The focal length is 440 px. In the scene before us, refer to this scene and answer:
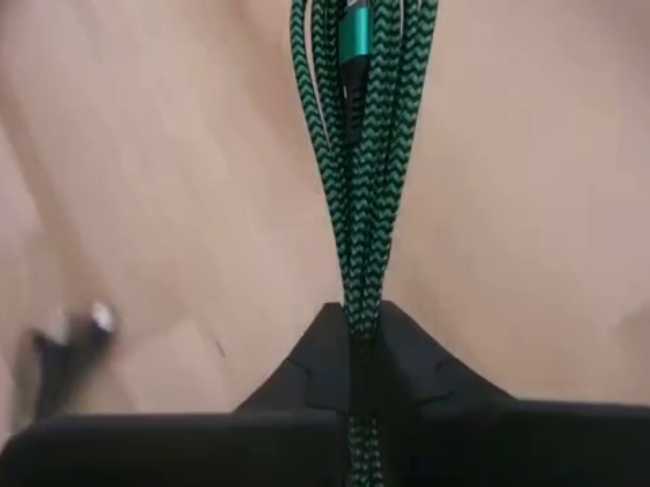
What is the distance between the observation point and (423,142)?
0.181m

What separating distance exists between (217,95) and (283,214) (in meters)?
0.065

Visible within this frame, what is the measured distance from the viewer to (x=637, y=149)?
6.57 inches

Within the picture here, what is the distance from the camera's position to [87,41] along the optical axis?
0.710 feet

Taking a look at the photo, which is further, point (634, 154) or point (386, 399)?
point (634, 154)

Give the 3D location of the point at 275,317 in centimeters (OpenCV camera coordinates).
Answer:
(-2.1, 3.1, 18.2)

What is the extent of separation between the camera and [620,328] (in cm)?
16.0

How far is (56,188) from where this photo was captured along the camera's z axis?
8.22 inches

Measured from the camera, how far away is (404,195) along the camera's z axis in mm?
179

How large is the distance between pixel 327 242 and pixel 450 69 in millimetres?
88

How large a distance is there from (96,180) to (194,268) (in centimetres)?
6.7

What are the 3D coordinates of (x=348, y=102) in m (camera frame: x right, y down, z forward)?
(0.005, -0.033, 0.102)

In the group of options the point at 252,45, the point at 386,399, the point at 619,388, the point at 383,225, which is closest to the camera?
the point at 386,399

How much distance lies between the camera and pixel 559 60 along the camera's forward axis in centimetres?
17.6

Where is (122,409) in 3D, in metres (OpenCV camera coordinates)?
(-0.089, 0.073, 0.189)

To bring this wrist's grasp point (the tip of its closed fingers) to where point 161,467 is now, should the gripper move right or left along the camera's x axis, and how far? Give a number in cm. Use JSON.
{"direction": "left", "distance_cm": 2.0}

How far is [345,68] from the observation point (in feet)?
0.331

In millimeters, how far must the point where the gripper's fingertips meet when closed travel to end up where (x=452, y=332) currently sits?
75

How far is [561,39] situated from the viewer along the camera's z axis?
17.7cm

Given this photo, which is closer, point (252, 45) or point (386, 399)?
point (386, 399)

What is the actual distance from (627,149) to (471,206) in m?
0.060

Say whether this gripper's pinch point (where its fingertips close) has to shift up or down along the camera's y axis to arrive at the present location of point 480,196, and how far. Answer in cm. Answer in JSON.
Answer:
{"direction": "up", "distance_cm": 3.7}

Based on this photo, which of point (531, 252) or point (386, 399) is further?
point (531, 252)

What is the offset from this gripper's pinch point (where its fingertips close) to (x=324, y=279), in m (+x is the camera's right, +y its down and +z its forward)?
(-0.007, -0.004, 0.071)

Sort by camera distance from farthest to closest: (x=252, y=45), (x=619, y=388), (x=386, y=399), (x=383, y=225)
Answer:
1. (x=252, y=45)
2. (x=619, y=388)
3. (x=383, y=225)
4. (x=386, y=399)

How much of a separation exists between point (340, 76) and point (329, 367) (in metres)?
0.067

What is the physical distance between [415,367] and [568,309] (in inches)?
4.63
